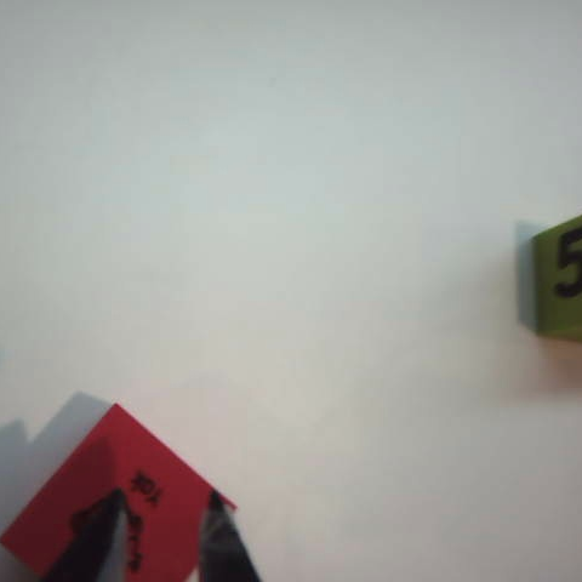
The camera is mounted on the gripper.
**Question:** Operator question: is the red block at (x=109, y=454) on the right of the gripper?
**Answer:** no

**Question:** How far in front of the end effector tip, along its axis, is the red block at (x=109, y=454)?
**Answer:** 2.2 in

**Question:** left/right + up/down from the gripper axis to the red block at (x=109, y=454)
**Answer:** 0.9 in to the left / 1.7 in down

